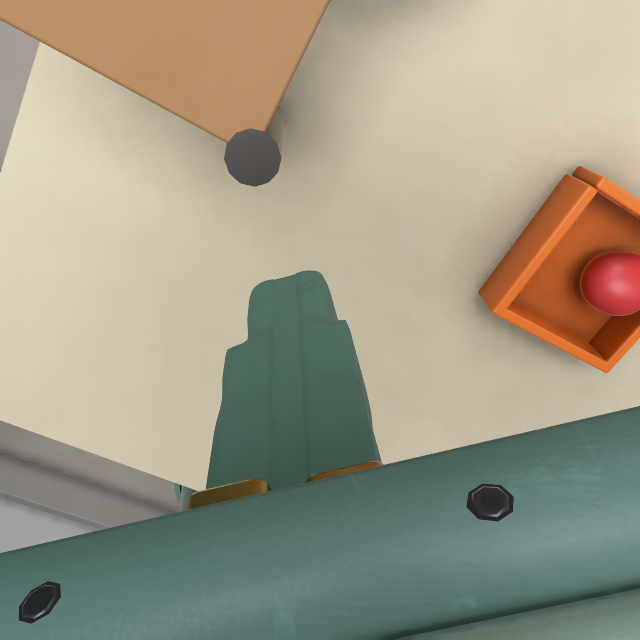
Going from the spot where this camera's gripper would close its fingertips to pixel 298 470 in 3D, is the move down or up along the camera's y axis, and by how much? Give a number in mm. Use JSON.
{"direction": "down", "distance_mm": 27}

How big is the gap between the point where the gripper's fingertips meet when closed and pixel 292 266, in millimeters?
234

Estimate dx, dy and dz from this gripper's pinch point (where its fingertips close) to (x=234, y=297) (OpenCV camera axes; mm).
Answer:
(-54, -12, 240)

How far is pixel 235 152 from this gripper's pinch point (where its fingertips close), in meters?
0.106

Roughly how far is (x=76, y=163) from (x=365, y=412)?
1.045 ft

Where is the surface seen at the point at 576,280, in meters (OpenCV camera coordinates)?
(0.182, -0.028, 0.393)

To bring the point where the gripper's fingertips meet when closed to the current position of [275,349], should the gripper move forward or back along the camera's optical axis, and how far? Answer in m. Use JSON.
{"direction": "back", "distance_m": 0.035}

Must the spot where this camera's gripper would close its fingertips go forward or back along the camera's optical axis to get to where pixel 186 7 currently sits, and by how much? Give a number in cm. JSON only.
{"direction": "forward", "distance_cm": 5.3}

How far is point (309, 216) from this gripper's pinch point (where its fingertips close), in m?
0.225

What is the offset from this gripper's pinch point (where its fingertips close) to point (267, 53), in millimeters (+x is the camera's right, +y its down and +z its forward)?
(-13, -99, 62)

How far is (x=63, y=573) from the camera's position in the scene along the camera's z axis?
64mm

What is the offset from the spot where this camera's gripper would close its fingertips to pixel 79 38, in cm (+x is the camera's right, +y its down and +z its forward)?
(-8.4, -10.2, 5.6)

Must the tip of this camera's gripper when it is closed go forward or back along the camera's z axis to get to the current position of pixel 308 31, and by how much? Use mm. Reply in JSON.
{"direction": "forward", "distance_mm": 59}

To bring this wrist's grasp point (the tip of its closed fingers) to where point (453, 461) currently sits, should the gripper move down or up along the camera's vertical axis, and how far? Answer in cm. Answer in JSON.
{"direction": "down", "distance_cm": 2.0}

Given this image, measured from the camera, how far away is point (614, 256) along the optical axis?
361 millimetres

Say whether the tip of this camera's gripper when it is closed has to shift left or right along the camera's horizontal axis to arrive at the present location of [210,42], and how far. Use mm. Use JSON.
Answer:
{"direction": "left", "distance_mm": 35}

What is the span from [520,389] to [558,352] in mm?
41

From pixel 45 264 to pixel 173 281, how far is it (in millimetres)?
85

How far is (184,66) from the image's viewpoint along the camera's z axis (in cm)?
21.5

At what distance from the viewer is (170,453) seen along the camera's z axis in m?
0.455
